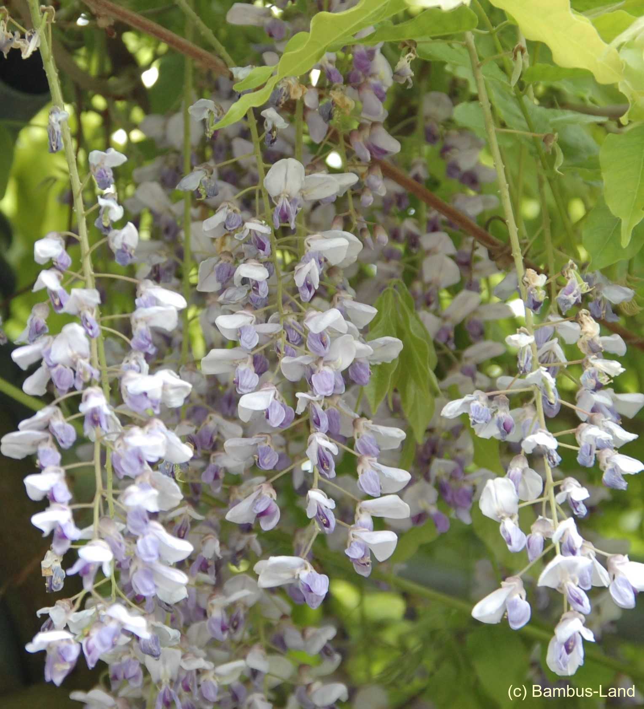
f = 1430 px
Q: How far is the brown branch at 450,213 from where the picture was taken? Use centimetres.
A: 60.6
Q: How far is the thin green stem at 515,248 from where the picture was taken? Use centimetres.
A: 47.0
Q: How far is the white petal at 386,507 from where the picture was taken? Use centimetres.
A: 49.6
